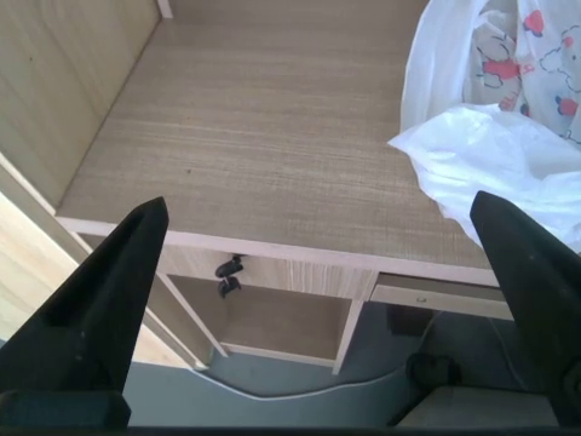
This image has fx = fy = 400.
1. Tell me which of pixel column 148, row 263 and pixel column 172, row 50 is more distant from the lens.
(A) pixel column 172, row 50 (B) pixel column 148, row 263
A
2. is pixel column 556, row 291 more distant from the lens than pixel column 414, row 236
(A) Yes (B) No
B
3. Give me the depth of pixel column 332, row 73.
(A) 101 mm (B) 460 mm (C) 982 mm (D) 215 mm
B
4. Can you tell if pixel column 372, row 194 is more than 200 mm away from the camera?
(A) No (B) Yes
B
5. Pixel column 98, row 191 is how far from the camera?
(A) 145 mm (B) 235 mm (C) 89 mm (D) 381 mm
D
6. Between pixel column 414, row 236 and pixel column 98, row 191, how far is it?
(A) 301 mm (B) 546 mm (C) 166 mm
A
